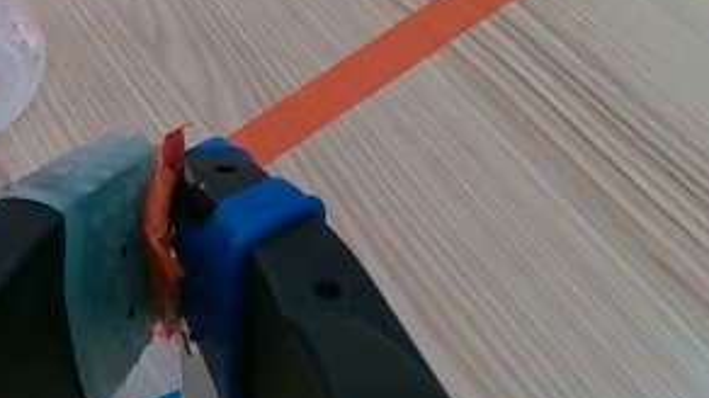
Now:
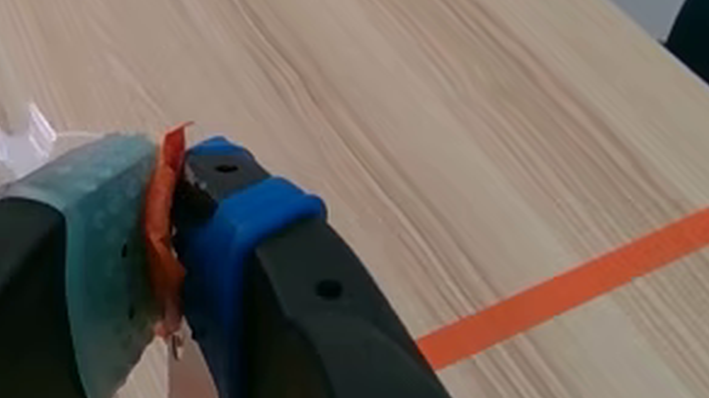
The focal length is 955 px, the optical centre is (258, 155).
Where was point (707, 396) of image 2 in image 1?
out of view
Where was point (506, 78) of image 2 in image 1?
out of view
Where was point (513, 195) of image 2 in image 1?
out of view
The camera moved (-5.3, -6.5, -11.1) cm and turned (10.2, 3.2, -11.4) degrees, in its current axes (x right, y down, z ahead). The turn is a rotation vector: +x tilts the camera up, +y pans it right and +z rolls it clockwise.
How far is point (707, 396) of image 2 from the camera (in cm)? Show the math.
Match in image 1: out of view, so can't triangulate
Depth ≈ 44.4 cm
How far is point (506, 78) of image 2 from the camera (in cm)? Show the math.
Match in image 1: out of view, so can't triangulate
Depth ≈ 59.1 cm
